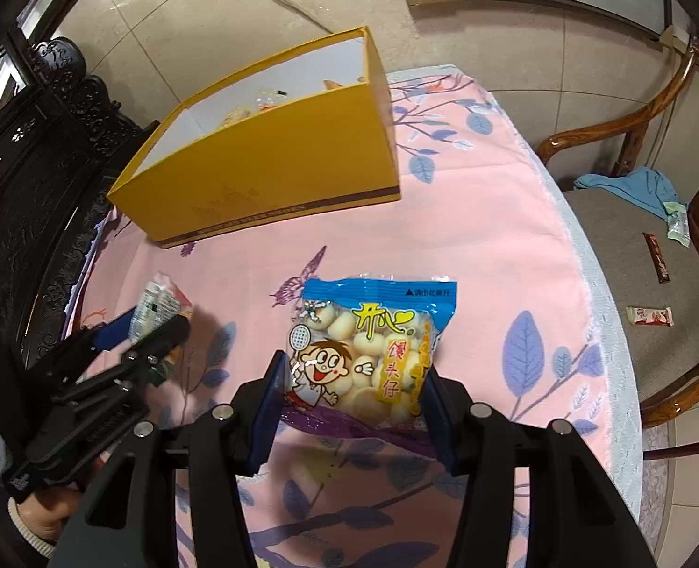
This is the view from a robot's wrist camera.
the point at (178, 272) camera range ... 31.0 centimeters.
the point at (224, 233) camera range ... 31.2 centimeters.
the point at (166, 92) camera range ... 40.1 centimeters.
the point at (325, 215) camera range ... 27.4 centimeters.
the point at (536, 254) camera range ... 19.0 centimeters.
